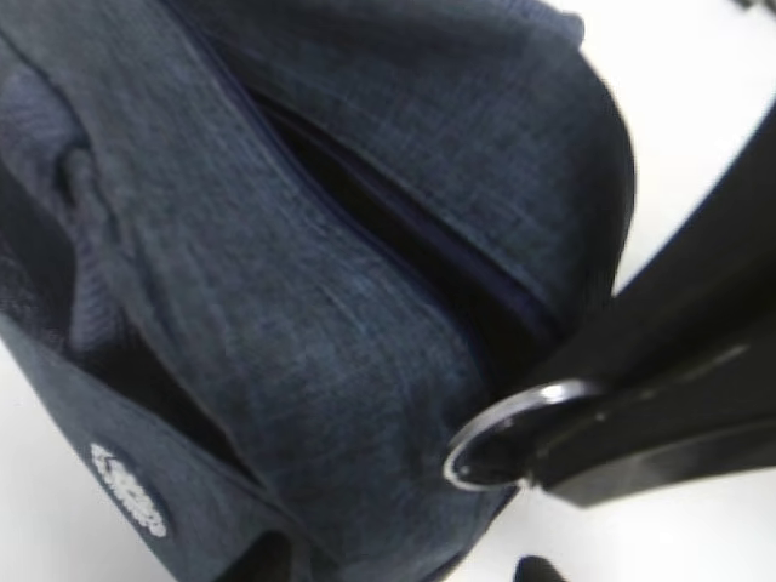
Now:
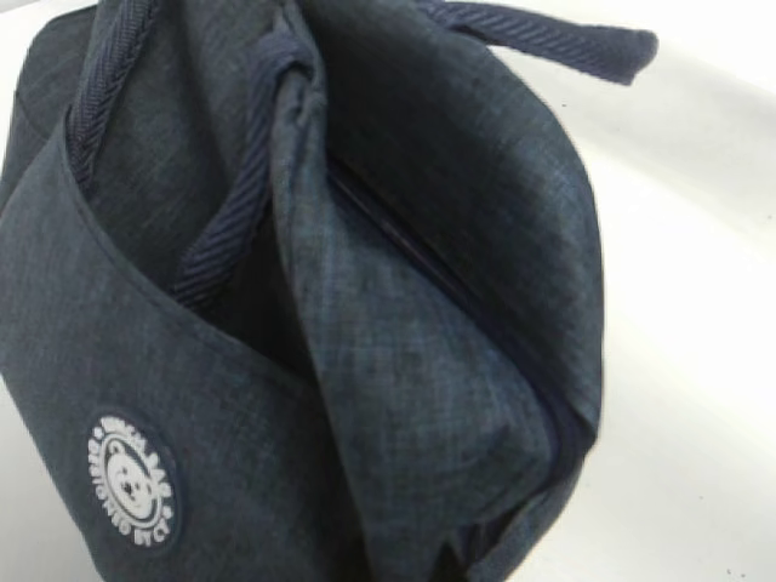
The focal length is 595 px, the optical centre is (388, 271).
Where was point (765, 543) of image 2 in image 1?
out of view
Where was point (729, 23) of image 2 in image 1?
out of view
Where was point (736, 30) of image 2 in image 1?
out of view
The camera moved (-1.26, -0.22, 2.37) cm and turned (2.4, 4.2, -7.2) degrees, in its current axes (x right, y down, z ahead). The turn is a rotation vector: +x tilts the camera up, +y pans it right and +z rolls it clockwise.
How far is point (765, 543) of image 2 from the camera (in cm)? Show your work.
Same point in image 1: out of view, so can't triangulate
Depth ~ 23.3 cm
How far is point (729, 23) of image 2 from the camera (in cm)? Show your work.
Same point in image 1: out of view, so can't triangulate
Depth ~ 45.8 cm
